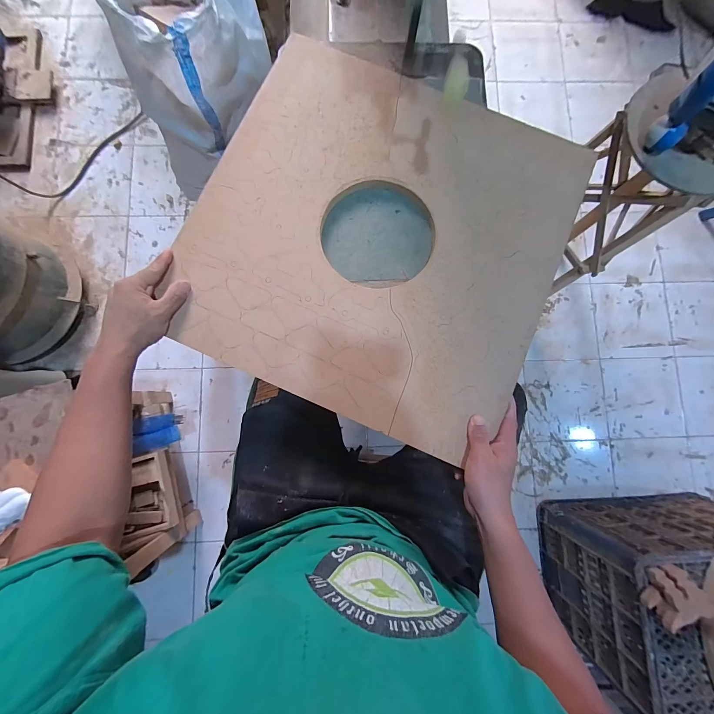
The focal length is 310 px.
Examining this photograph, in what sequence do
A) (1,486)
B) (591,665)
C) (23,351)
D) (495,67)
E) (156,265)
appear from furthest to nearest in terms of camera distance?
(495,67) → (23,351) → (591,665) → (1,486) → (156,265)

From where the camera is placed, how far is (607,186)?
0.70 meters

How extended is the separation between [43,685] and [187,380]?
1.01m

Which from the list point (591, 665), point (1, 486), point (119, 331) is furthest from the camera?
point (591, 665)

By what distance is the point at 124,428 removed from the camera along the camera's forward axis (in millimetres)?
385

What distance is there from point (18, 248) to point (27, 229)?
33.7 centimetres

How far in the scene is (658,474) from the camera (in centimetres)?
113.0

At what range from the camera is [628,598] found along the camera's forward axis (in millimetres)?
756

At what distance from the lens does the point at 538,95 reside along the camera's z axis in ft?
4.38

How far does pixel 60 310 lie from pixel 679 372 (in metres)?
2.26

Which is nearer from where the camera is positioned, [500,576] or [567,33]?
[500,576]

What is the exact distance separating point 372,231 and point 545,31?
171.5 cm

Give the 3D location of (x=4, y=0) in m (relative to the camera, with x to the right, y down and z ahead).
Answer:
(-1.418, -1.434, 1.247)

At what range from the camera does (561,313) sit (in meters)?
1.18

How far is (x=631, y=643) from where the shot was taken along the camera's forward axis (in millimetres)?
751

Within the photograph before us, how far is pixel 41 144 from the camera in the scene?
3.910 ft

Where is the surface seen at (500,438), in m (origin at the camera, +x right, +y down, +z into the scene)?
(0.197, 0.112, 0.427)

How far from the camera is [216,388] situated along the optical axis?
1.14 m

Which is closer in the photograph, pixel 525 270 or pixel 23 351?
pixel 525 270

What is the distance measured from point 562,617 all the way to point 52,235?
7.109 ft

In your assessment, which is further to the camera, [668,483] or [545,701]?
[668,483]

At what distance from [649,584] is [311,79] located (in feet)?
4.06

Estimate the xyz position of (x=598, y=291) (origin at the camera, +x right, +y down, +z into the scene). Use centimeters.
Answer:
(94.1, -25.3, 120.5)
